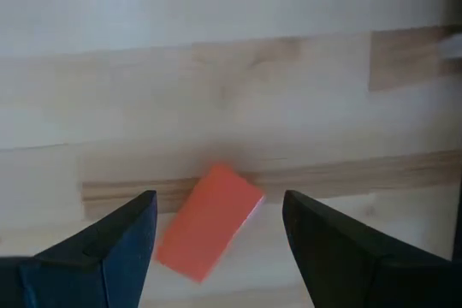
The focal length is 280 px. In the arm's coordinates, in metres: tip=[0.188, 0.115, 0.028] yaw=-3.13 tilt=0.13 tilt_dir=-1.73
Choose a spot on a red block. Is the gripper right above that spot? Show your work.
Red block: pixel (210, 222)
Spot straight below the gripper: (214, 177)
Gap right in the image ≈ -0.002 m
Gap up in the image ≈ -0.022 m
Image right, in the arm's axes = (cos(yaw), sin(yaw)) = (cos(-3.13), sin(-3.13)) = (-1.000, -0.012)
Image up, in the arm's axes = (-sin(yaw), cos(yaw)) = (0.012, -1.000)
Move = gap right × image right + gap up × image up = -0.002 × (-1.000, -0.012) + (-0.022) × (0.012, -1.000) = (0.002, 0.022) m
Target = tip + move = (0.188, 0.115) + (0.002, 0.022) = (0.190, 0.137) m
Distance to move = √(0.002² + 0.022²) = 0.022 m
Lined up (within 0.02 m)? 0.022 ≥ 0.02, so no
